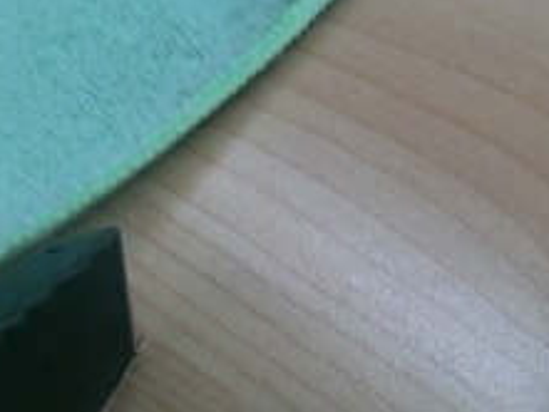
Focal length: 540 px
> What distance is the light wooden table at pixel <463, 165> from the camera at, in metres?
0.112
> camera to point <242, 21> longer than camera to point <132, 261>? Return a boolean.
true
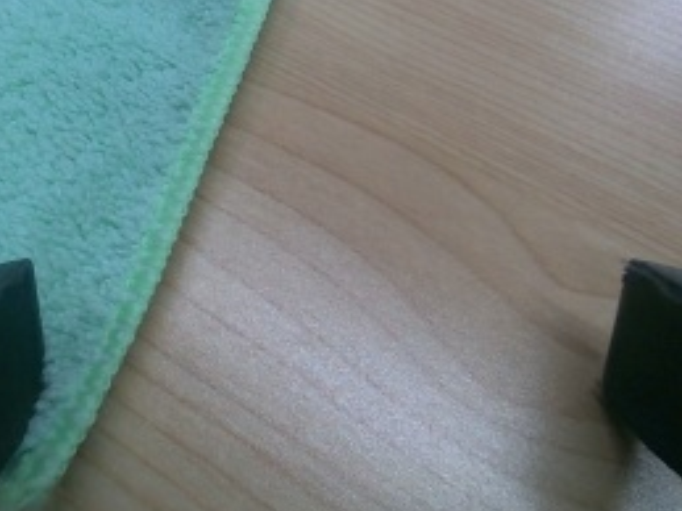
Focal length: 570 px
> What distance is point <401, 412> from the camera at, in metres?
0.099
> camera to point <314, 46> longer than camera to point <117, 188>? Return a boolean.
true
